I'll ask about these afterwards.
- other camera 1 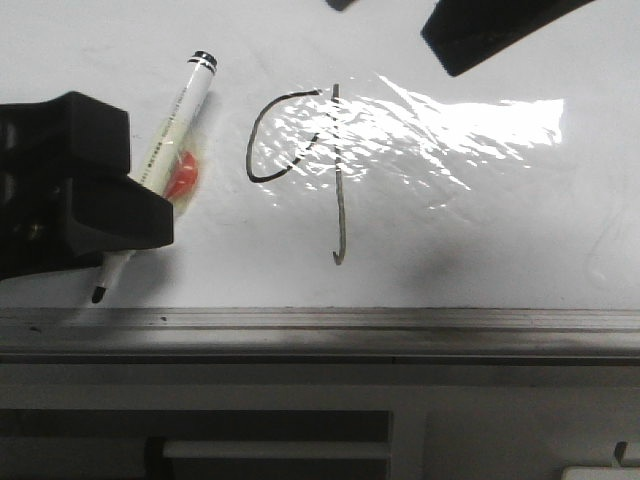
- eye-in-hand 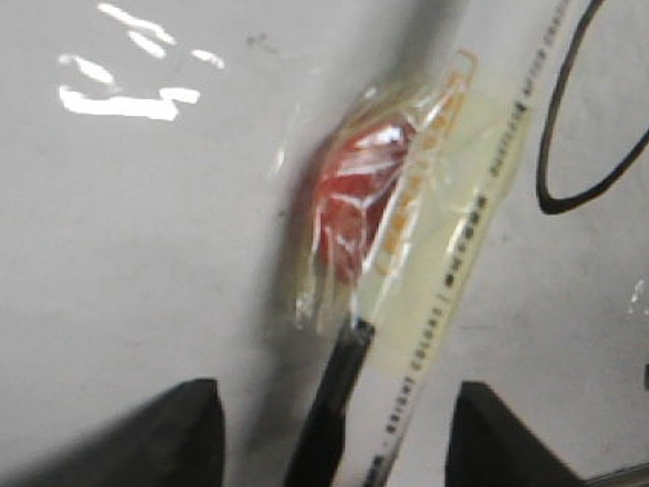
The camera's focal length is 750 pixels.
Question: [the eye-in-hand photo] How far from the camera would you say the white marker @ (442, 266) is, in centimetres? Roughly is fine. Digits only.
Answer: 11

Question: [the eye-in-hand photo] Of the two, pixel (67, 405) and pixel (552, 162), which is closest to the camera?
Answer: pixel (67, 405)

